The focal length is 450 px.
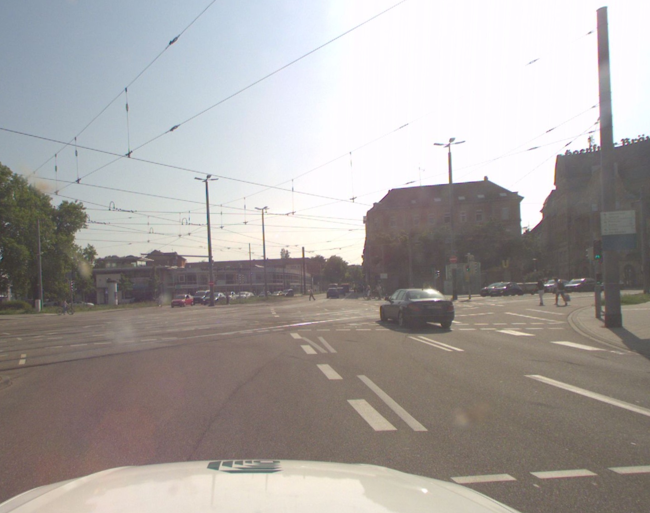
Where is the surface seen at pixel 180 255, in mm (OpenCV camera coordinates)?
(-16054, -173, 46785)

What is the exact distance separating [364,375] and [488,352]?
4.23m

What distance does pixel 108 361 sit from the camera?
908 cm

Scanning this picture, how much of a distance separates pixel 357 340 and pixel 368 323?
5.30 meters

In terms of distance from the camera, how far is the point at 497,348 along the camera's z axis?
39.2ft

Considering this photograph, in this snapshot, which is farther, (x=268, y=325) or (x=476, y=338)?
(x=268, y=325)

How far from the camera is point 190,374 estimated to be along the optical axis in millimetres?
7941

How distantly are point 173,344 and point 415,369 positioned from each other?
6.86 metres

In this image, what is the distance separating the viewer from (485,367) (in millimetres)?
9255

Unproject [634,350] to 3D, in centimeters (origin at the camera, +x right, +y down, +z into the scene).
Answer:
(696, 222, 1181)

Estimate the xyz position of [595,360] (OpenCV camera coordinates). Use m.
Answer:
(5.34, 2.15, 10.23)

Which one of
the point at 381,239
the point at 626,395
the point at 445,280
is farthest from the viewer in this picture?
the point at 445,280

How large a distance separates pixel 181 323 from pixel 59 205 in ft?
189

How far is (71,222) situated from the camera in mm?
63104

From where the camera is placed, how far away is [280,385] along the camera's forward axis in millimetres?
7234

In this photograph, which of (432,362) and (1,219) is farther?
(1,219)

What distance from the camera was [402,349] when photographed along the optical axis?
11.7 metres

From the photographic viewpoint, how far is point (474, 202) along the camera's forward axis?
85.2 m

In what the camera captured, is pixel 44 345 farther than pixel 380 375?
Yes

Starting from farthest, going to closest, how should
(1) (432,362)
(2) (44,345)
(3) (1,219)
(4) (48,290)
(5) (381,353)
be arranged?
(4) (48,290), (3) (1,219), (2) (44,345), (5) (381,353), (1) (432,362)

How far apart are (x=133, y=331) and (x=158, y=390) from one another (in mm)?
11681

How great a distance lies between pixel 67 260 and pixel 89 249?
298 inches

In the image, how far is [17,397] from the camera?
5842 mm
